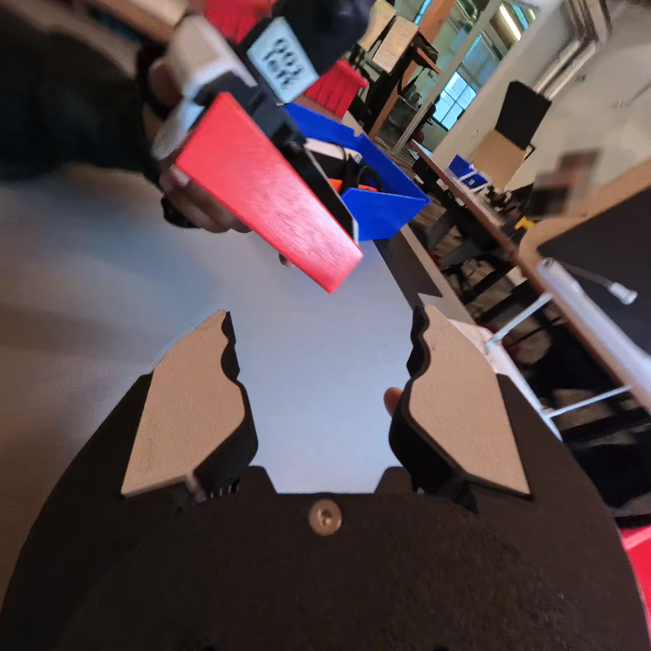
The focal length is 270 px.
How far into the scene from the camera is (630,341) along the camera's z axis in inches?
12.27

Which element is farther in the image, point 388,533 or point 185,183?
point 185,183

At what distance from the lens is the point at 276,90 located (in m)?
0.207

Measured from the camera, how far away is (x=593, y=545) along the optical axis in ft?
0.161

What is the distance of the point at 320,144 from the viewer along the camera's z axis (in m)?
0.447

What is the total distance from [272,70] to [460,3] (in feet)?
21.910

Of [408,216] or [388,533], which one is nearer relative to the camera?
[388,533]

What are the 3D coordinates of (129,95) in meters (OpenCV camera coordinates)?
(-0.135, -0.158, 0.188)

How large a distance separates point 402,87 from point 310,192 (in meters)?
3.852

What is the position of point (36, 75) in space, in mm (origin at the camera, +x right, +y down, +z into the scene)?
(-186, -161, 176)

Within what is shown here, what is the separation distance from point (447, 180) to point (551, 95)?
3.752 metres

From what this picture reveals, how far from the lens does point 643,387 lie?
29.3 cm

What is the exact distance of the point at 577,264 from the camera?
14.34 inches

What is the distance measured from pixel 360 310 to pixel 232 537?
330 millimetres

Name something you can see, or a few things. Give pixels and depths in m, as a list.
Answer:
- block (268, 197): 0.114 m
- blue bin (380, 211): 0.424 m

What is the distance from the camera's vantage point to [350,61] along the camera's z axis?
2974 mm

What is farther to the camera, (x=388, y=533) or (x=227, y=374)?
(x=227, y=374)

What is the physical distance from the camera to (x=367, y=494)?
0.173ft
